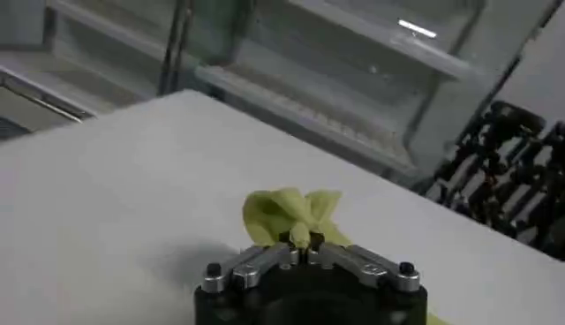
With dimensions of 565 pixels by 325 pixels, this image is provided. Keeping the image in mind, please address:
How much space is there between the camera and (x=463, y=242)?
54.1 cm

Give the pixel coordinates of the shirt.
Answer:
(291, 215)

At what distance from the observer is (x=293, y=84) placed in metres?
1.42

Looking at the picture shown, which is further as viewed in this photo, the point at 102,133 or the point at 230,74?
the point at 230,74

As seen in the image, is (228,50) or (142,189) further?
(228,50)

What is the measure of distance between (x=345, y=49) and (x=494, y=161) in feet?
2.49

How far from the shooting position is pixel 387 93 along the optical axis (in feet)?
4.45

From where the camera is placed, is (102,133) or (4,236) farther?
(102,133)

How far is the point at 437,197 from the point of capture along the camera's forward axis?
4.344ft

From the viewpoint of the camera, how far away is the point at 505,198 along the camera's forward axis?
3.836 ft

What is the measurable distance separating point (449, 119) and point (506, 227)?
1.880ft

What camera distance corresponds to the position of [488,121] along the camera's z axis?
3.864ft

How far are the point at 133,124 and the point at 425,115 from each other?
1178mm

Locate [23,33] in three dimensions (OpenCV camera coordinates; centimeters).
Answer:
(-126.2, -64.6, 140.9)

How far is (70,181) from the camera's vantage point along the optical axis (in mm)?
291

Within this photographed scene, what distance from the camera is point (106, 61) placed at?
4.803ft

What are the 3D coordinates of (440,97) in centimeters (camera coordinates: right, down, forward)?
(63.4, -27.6, 116.6)

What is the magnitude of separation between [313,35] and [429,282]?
1.20 meters
